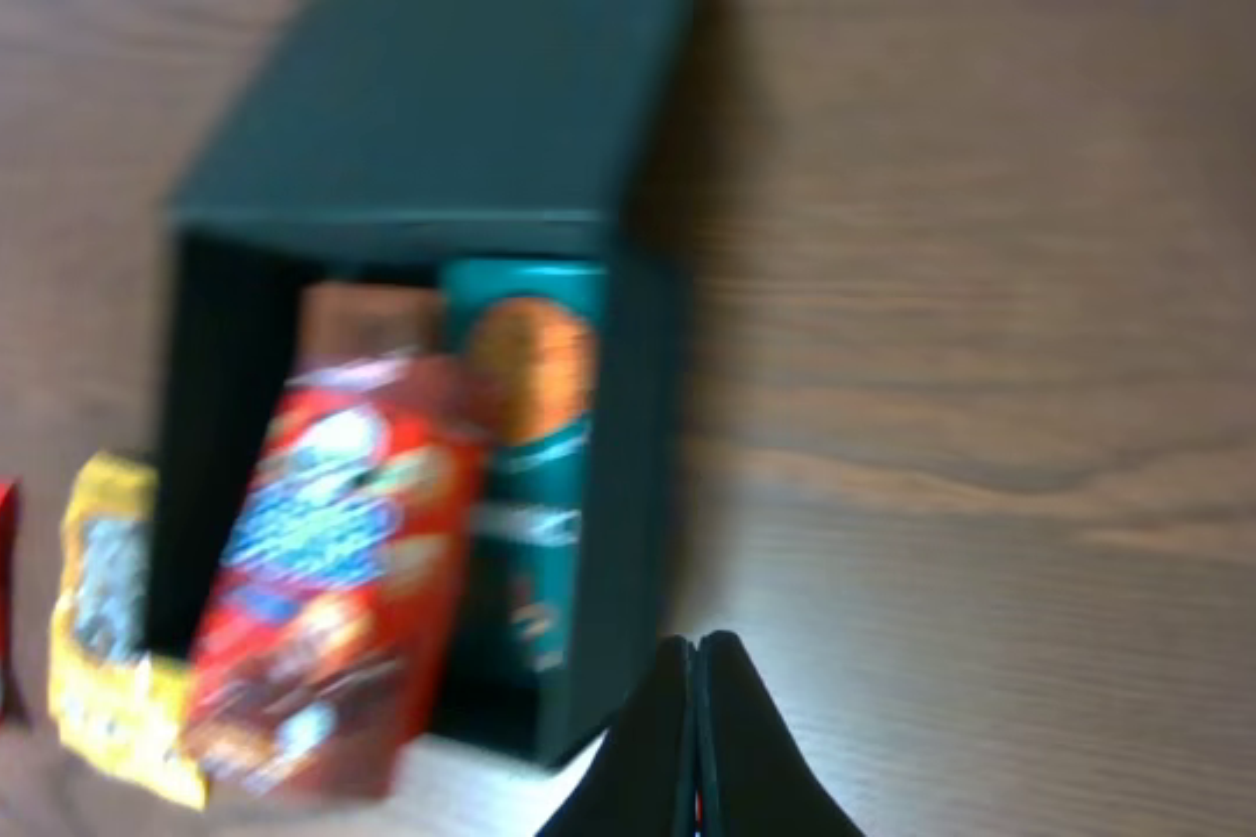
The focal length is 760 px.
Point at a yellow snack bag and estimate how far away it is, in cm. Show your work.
Pixel: (117, 689)
Edges: (89, 460), (132, 783)
Size in pixels = √((132 − 89)² + (783 − 460)²) = 326 px
Real size ≈ 17.7 cm
Distance from the camera = focal length × real size ÷ size in pixels = 760 × 17.7 ÷ 326 = 41.3 cm
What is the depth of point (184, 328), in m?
0.313
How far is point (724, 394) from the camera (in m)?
0.306
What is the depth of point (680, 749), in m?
0.066
